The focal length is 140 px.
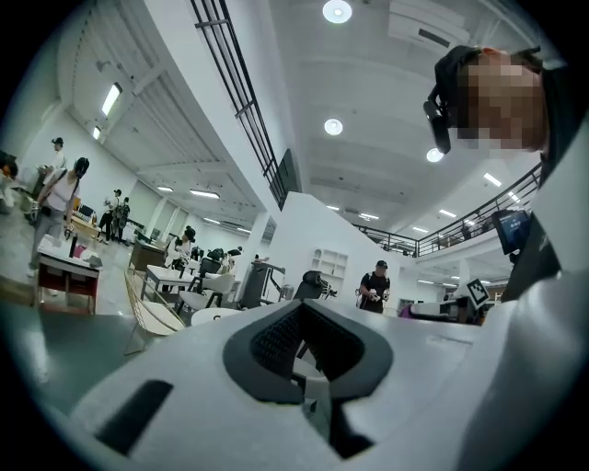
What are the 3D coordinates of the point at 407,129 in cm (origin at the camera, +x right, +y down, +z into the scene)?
(355.0, -344.9, 327.2)

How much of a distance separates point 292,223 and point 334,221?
1352mm

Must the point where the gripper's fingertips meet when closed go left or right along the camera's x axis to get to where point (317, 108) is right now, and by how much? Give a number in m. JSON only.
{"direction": "right", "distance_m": 0.562}

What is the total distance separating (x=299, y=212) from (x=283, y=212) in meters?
0.539

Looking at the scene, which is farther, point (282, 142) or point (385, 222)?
point (385, 222)

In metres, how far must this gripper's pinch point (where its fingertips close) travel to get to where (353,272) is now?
4.055

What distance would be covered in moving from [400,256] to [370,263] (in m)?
2.584

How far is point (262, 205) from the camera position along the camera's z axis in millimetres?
3444

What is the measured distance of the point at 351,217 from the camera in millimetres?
8151

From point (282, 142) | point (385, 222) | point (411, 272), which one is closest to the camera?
point (282, 142)

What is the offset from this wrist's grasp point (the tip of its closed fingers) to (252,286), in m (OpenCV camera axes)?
(-0.961, 1.028, 2.517)

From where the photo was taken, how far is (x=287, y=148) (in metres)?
4.561

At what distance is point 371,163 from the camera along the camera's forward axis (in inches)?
204.19

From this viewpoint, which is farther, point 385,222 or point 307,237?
point 385,222

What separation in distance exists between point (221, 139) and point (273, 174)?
2429 millimetres

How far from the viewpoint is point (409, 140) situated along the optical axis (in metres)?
3.591

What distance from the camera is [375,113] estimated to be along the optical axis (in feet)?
10.750

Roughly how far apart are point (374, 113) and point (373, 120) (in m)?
0.270

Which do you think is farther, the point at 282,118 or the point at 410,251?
the point at 410,251

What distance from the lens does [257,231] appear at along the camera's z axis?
355.0 cm

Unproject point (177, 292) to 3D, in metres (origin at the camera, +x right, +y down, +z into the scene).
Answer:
(-1.923, 0.942, 1.665)

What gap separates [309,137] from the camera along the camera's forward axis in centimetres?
491.2

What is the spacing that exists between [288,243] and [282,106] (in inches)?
160.29

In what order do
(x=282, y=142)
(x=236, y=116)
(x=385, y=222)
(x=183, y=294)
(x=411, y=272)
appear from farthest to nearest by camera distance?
(x=385, y=222) > (x=411, y=272) > (x=282, y=142) > (x=236, y=116) > (x=183, y=294)

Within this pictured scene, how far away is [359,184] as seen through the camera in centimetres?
650.6

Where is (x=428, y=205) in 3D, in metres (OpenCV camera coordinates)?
(6.492, -1.393, 5.503)

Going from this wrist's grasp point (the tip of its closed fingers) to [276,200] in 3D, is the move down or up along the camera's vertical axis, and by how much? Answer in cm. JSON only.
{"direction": "up", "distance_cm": 118.1}
